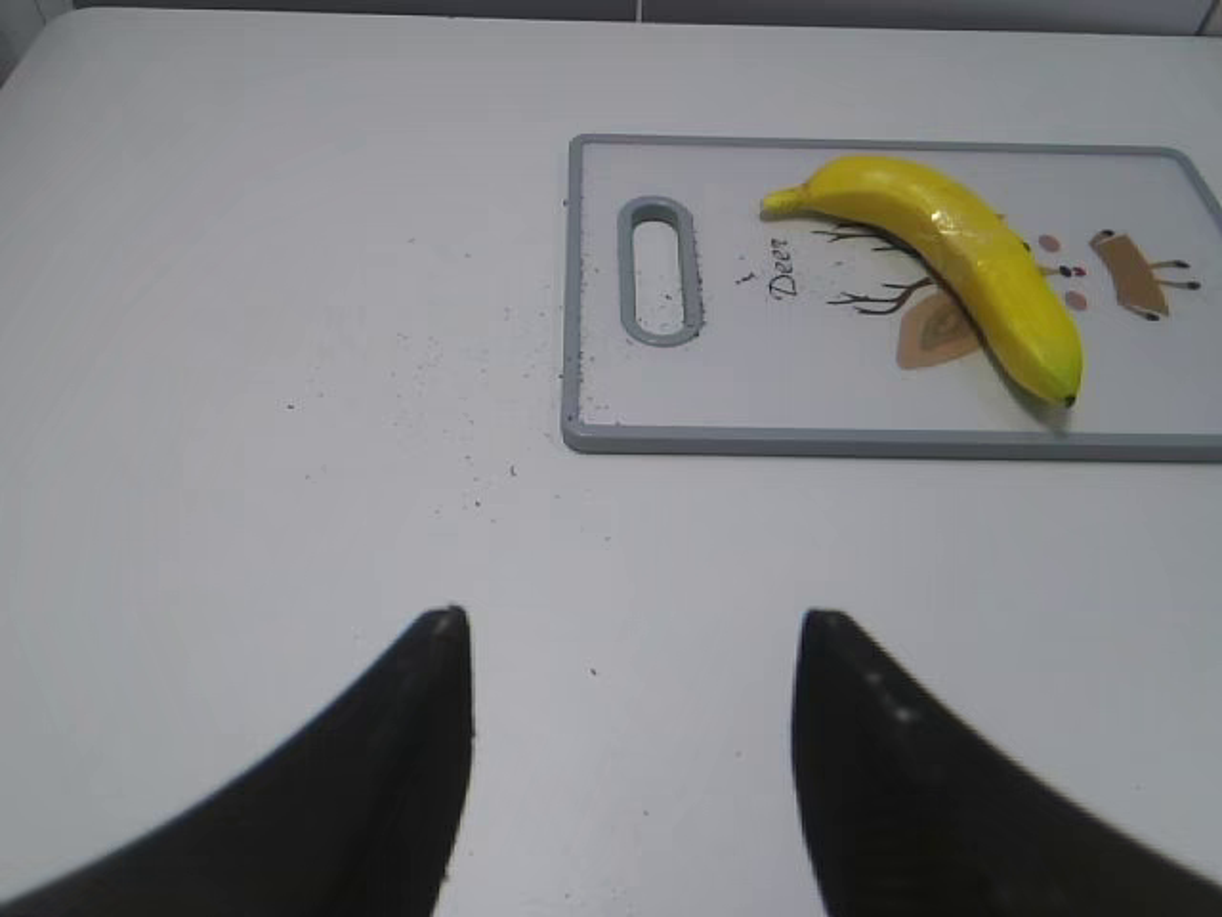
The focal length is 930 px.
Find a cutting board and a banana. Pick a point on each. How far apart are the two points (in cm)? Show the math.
Cutting board: at (799, 335), depth ≈ 45.7 cm
Banana: at (905, 199), depth ≈ 47.8 cm
Offset in the image plane ≈ 9.2 cm
Depth offset = 47.8 − 45.7 = 2.1 cm
Total distance = √(offset in the image plane² + depth offset²) = √(9.2² + 2.1²) = 9.4 cm
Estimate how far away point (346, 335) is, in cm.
46.1
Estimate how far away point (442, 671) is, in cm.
10.1
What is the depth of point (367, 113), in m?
0.58
